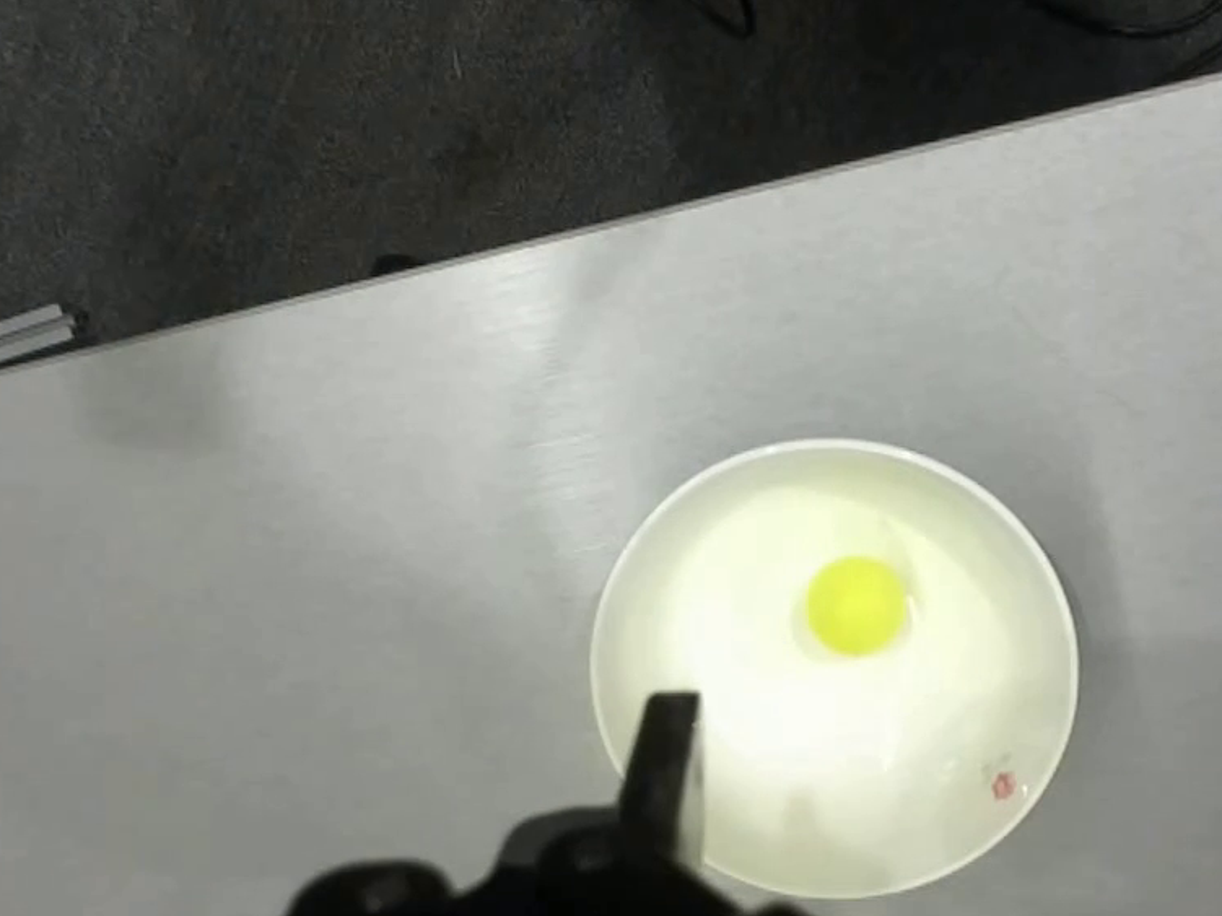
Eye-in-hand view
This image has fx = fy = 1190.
Input: Moving the white bowl @ x=881, y=757 the greatest distance sideways to touch a side border, which border, left or right, would it touch?
Output: left
Input: If only the right half of the picture were blacked out, would the yellow ball be mostly blacked out too?
Output: yes
